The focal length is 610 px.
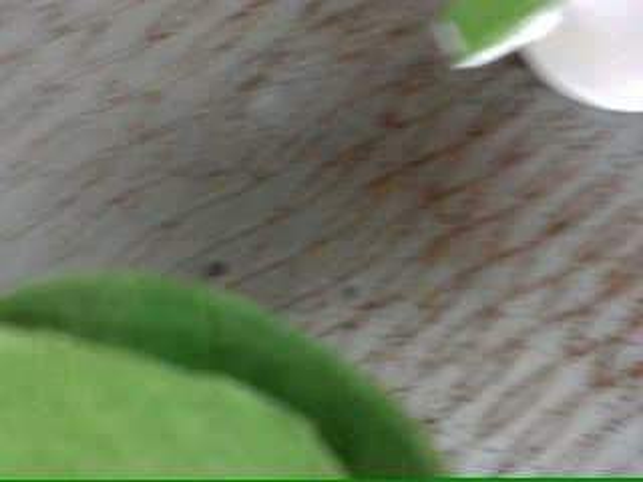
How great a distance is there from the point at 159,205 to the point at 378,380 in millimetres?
63

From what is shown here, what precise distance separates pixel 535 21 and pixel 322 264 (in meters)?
0.075

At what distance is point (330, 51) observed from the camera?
140mm

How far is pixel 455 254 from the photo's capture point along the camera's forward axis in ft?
0.468

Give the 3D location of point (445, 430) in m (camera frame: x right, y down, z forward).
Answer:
(0.026, 0.044, 0.142)

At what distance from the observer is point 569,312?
14.5 cm

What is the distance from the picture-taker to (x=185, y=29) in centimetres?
13.7

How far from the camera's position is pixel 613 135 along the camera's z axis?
144 mm

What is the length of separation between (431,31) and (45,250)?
0.324 feet

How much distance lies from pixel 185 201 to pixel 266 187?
18 millimetres

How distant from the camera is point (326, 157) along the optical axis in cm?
14.0

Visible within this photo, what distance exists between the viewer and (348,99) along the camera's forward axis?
14.0cm

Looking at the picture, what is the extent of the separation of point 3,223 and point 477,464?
119 mm

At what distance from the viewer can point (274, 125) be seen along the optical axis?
13.9 centimetres

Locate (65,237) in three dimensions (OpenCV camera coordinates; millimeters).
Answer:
(-58, -1, 135)

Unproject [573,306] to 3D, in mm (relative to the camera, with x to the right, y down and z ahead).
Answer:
(57, 15, 145)

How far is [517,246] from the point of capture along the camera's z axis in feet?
0.472
